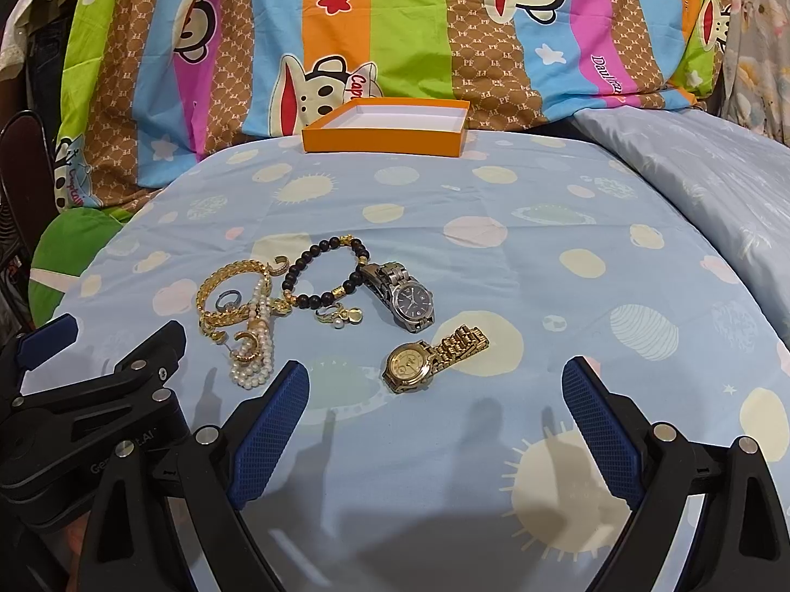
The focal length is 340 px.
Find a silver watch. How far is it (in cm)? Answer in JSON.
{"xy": [402, 294], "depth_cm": 18.3}
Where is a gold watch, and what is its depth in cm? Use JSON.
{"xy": [412, 365], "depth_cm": 15.5}
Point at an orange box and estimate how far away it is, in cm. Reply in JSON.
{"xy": [400, 132], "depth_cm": 37.2}
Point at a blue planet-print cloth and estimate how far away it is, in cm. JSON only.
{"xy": [463, 495], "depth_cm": 11.4}
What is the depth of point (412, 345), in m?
0.163
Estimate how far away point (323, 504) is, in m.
0.108
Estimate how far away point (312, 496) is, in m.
0.111
